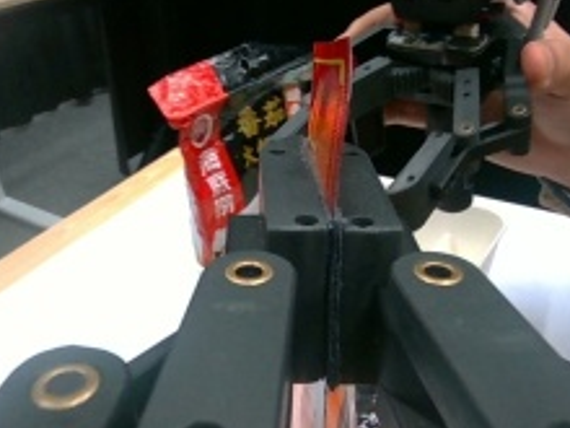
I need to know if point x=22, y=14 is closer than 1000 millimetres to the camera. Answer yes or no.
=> No
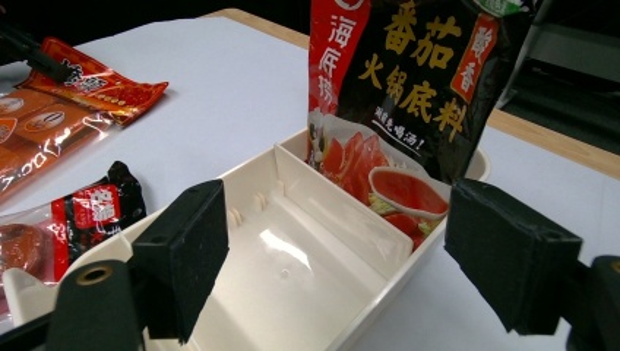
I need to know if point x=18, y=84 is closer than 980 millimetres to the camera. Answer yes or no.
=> Yes
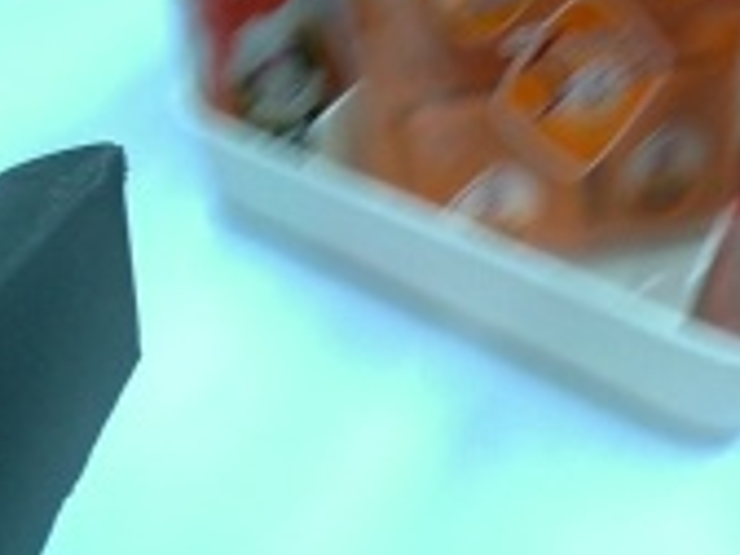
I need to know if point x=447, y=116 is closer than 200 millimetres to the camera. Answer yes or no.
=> No
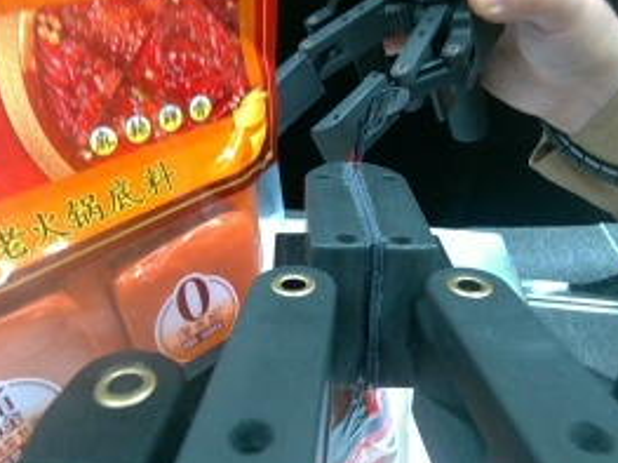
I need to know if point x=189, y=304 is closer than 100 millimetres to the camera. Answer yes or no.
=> No
